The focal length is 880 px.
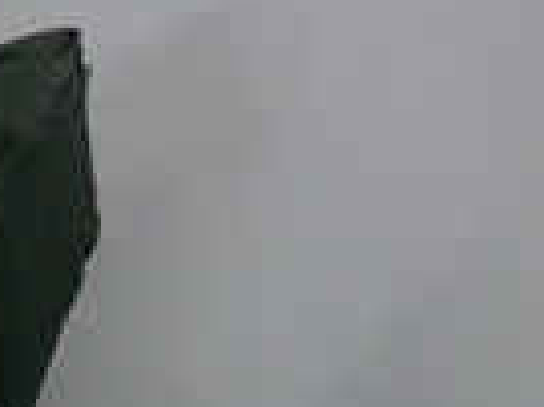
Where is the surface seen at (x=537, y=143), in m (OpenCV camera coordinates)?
(0.060, -0.014, 0.195)

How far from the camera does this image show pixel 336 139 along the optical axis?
6.73 inches

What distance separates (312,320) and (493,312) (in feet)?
0.134

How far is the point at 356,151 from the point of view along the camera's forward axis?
0.564ft

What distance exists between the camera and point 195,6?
166 mm

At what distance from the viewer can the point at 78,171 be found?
0.326 ft

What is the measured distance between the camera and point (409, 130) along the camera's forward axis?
180 mm

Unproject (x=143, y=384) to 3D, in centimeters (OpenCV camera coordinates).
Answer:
(-2.0, 2.8, 13.9)

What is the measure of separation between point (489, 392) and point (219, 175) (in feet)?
0.214

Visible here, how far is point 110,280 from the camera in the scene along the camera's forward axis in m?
0.142

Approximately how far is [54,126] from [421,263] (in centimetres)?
9.8

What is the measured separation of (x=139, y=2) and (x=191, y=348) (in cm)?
6.4

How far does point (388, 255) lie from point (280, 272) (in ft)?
0.078

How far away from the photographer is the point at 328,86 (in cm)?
17.4

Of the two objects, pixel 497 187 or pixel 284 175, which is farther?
pixel 497 187

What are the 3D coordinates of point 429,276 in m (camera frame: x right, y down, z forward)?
(0.030, 0.014, 0.170)

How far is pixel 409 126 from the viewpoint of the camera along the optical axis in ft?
0.591

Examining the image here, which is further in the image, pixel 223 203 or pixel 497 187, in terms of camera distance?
pixel 497 187

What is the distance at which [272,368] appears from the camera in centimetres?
15.0

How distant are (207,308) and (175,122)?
0.033 m
